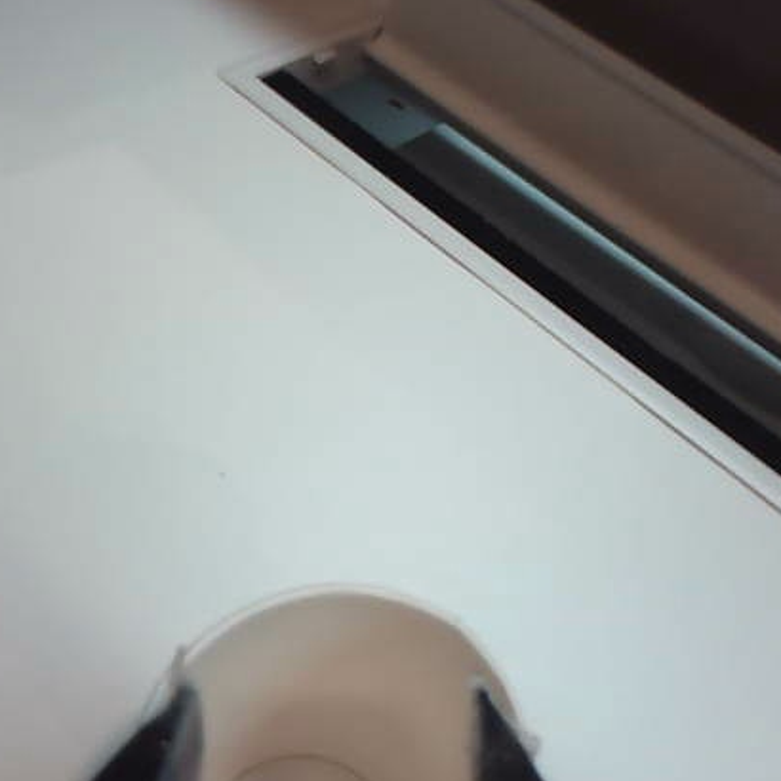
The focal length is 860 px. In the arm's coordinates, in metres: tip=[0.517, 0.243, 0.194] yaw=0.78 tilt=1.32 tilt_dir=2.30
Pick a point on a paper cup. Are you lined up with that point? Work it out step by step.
Paper cup: at (334, 711)
Spot straight below the gripper: below the picture
Error right in the picture ≈ 0.013 m
Error up in the picture ≈ 0.045 m
Picture right, in the arm's axes = (cos(yaw), sin(yaw)) = (cos(0.78), sin(0.78)) = (0.711, 0.703)
Picture up, in the arm's axes = (-sin(yaw), cos(yaw)) = (-0.703, 0.711)
Move = error right · picture right + error up · picture up = 0.013 · (0.711, 0.703) + 0.045 · (-0.703, 0.711) = (-0.022, 0.041) m
Target = tip + move = (0.517, 0.243) + (-0.022, 0.041) = (0.495, 0.284) m
Distance to move = √((-0.022)² + 0.041²) = 0.047 m
Lined up (within 0.02 m)? 0.047 ≥ 0.02, so no
